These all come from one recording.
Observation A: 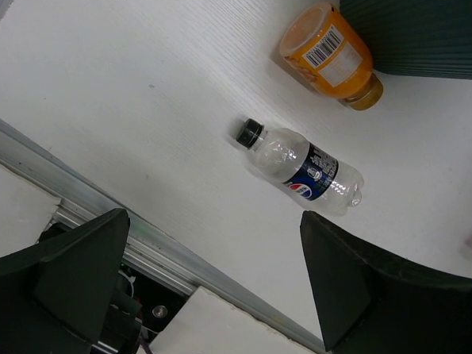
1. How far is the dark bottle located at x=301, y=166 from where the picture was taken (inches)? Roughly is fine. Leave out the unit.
13
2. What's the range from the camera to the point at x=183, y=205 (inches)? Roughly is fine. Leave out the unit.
15
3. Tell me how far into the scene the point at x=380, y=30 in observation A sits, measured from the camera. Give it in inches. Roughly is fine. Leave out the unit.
11
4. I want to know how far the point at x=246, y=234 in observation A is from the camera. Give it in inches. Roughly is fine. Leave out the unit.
16
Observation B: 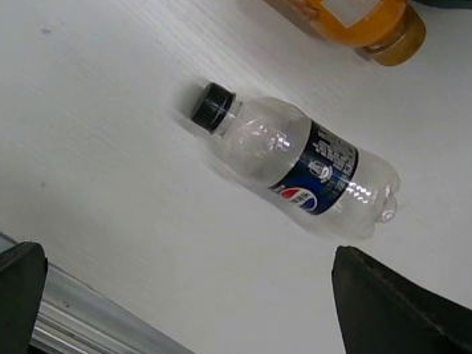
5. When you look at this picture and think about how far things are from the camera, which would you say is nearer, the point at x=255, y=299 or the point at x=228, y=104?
point at x=228, y=104
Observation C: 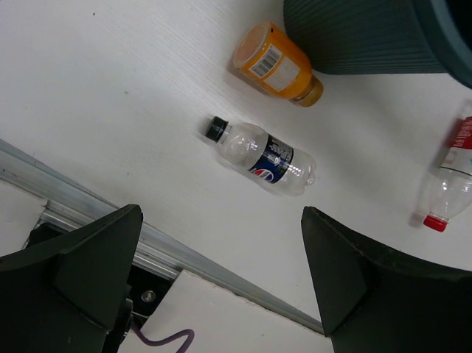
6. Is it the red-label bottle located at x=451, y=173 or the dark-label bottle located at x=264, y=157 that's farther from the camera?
red-label bottle
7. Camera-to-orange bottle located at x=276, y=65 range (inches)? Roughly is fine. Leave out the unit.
13
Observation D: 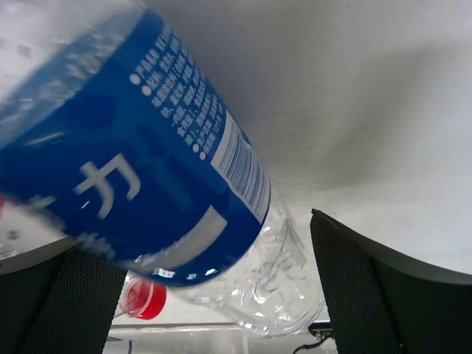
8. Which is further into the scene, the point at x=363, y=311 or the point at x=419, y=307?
point at x=363, y=311
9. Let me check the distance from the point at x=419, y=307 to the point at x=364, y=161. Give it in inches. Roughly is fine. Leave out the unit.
4
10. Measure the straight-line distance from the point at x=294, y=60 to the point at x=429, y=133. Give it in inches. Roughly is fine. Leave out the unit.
3
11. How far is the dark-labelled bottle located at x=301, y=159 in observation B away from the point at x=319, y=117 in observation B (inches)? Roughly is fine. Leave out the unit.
3
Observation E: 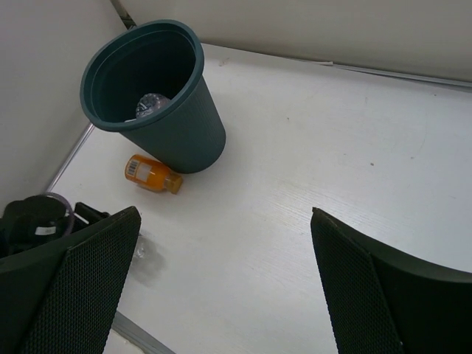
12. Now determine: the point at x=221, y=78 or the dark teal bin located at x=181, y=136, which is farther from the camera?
point at x=221, y=78
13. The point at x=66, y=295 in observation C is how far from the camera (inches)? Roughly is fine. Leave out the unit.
3
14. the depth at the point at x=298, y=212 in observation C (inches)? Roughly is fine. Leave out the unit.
18
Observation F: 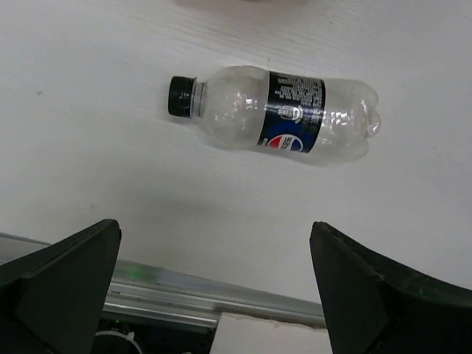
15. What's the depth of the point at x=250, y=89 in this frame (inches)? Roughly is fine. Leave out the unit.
10
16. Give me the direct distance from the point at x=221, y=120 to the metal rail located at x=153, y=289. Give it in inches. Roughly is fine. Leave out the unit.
8
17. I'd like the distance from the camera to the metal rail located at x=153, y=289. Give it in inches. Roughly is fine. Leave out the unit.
14
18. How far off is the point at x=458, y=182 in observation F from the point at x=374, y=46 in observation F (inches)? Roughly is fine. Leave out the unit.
6
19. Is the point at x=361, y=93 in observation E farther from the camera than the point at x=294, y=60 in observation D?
Yes
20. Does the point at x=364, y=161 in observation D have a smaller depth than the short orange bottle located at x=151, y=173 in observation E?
Yes
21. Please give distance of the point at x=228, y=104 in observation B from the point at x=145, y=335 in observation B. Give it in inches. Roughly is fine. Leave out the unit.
8
